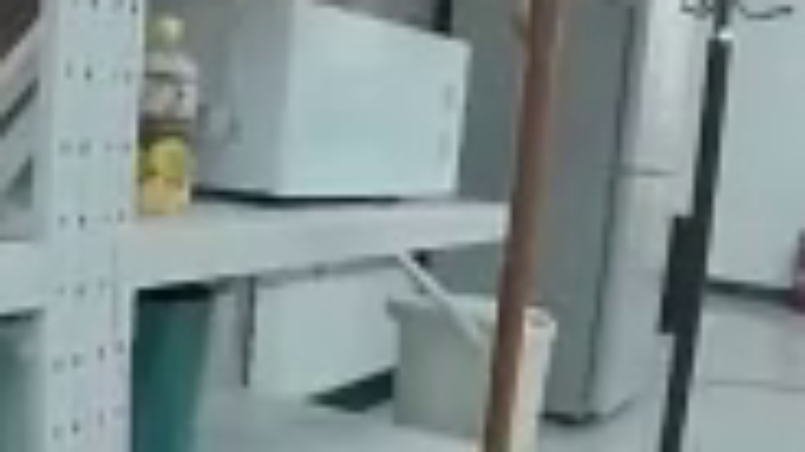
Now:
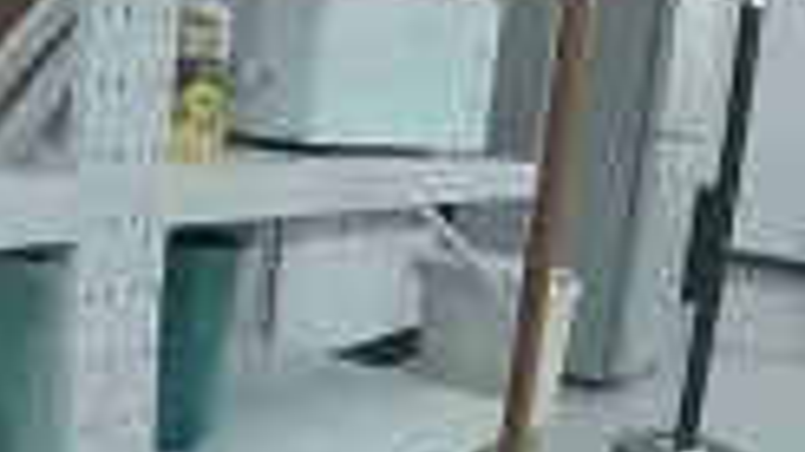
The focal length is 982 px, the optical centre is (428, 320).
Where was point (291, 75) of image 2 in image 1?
[258, 128]
